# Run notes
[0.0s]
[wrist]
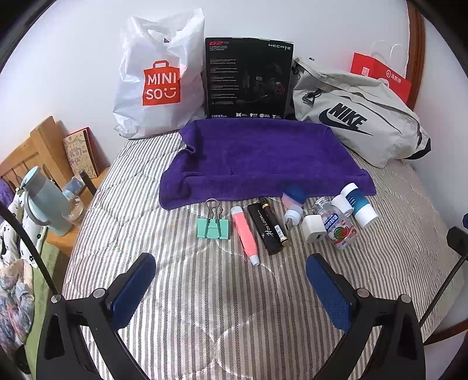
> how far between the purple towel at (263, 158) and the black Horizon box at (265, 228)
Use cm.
16.0 centimeters
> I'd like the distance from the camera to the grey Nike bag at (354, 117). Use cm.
31.8 centimeters
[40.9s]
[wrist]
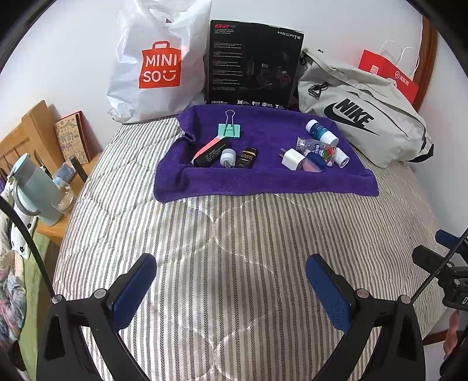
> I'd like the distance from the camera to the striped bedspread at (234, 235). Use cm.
22.1 centimeters
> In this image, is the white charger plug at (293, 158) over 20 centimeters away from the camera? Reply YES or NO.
YES
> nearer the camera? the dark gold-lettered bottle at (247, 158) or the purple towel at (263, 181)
the purple towel
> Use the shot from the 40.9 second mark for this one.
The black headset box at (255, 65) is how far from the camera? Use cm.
32.1 centimeters
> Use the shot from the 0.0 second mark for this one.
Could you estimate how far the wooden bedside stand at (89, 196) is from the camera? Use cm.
51.6 centimeters
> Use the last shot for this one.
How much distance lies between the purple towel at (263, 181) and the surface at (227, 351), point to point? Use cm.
21.3 centimeters
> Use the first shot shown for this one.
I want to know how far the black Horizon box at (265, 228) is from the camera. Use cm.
23.3 centimeters
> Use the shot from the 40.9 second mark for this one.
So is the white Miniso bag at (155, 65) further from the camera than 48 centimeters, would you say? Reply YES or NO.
NO
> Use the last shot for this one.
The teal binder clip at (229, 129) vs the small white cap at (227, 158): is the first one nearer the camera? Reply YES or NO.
NO
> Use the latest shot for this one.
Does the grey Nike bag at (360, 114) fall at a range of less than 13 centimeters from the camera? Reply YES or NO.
NO
